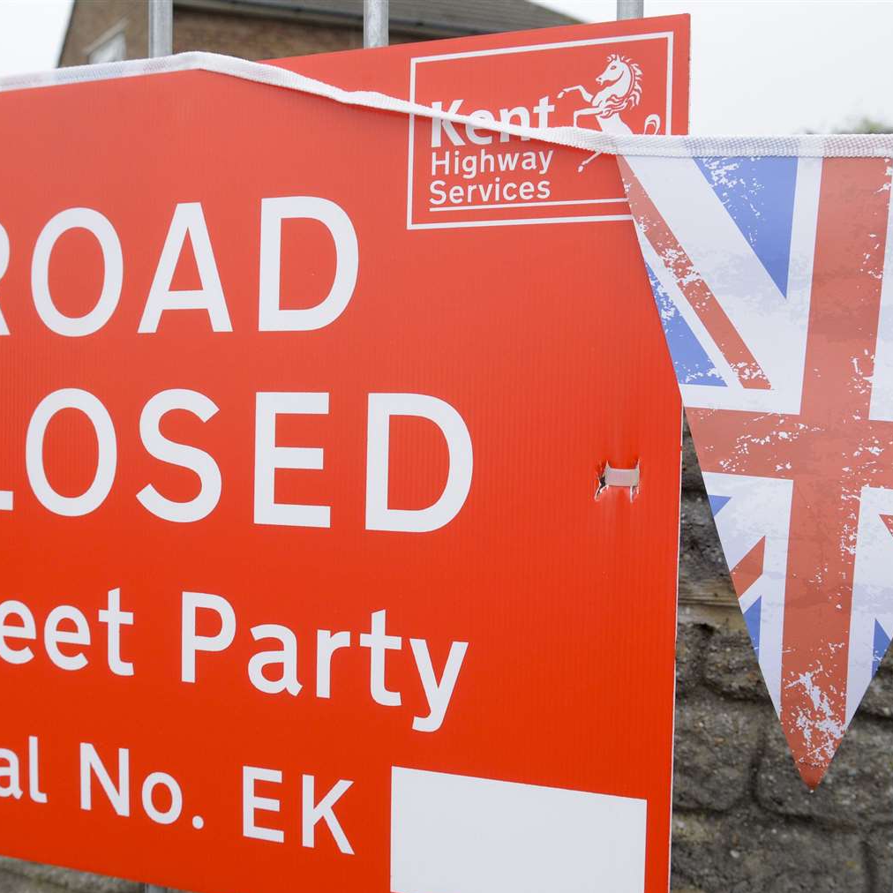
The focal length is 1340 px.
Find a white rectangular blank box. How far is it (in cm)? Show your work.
Position in the image: (518, 849)
Edges: (392, 822), (644, 874)
Size in the image = sqrt((644 - 392)^2 + (874 - 822)^2) = 257 px
Actual size: about 18.0 cm
Distance from the camera = focal length * actual size / size in the image = 1340 * 18.0 / 257 = 93.9 cm
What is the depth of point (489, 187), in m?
0.927
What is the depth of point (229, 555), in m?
1.002
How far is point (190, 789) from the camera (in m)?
1.023
